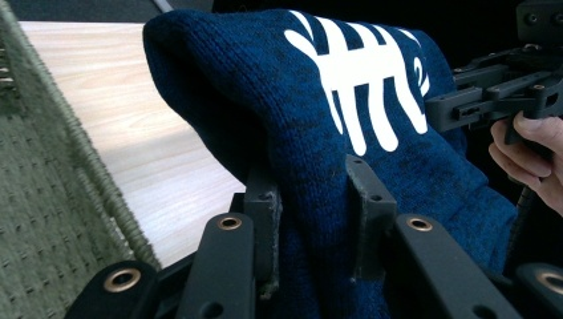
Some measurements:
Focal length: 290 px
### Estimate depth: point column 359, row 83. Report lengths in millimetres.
The camera is 133 mm from point column 359, row 83.

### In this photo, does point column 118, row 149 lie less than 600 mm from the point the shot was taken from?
Yes.

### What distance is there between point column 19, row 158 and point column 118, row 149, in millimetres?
It's about 77 mm.

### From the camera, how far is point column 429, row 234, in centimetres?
Its depth is about 6 cm.

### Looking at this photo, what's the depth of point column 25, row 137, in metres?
Around 0.26 m.

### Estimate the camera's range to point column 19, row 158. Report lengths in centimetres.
Estimated at 24 cm.

